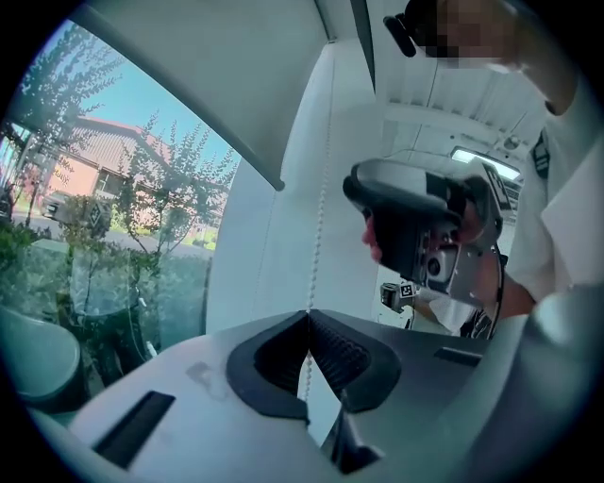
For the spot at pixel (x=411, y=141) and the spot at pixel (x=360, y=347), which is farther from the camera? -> the spot at pixel (x=411, y=141)
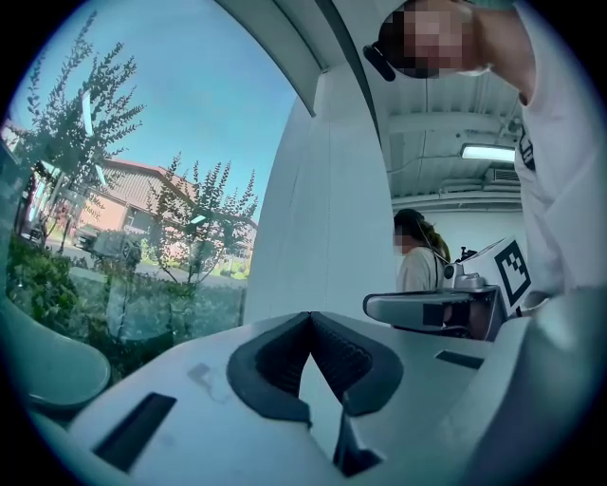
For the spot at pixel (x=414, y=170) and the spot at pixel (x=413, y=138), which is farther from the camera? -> the spot at pixel (x=414, y=170)
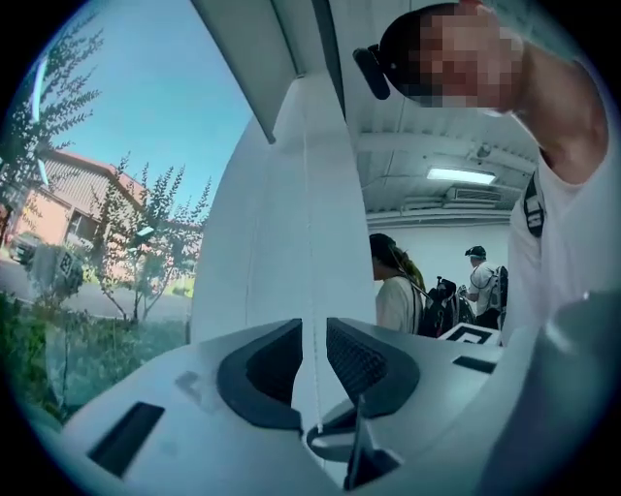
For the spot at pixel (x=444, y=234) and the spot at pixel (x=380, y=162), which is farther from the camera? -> the spot at pixel (x=444, y=234)
